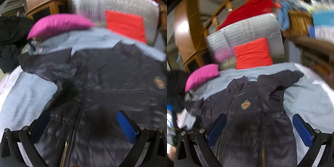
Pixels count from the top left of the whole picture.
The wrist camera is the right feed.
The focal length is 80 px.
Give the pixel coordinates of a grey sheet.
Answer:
(306, 97)

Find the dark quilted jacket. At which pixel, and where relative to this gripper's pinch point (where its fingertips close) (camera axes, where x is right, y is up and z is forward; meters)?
(257,115), offset (0.011, -0.073, 0.152)

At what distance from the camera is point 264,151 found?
15.9 cm

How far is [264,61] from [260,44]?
0.216 m

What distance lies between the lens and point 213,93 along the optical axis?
584 millimetres

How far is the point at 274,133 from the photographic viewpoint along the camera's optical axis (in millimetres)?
197

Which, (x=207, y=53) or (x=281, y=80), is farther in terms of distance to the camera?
(x=207, y=53)

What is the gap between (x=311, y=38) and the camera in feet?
0.982

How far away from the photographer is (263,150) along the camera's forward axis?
6.41 inches

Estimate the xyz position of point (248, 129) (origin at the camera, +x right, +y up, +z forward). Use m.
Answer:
(-0.012, -0.157, 0.241)

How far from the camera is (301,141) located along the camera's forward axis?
0.491ft

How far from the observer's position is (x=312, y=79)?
35.5 centimetres

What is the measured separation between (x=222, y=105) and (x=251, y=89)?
189mm

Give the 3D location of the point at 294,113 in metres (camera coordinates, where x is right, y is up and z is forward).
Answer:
(0.165, -0.110, 0.249)

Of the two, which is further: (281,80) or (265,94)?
(281,80)

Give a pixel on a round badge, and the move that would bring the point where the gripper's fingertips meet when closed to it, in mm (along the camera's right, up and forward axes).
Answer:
[245,105], offset (-38, -50, 222)

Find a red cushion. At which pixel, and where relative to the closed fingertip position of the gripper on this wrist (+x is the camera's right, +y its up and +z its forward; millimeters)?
(253, 54), offset (18, 365, 687)

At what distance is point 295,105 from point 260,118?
154 mm

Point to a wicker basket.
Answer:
(297,24)

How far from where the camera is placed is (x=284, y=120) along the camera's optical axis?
22.0 cm

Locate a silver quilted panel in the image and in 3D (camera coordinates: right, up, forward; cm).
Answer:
(252,32), at (0.9, 61.4, 79.9)

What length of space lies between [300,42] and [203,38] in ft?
4.172

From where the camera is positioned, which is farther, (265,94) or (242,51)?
(242,51)
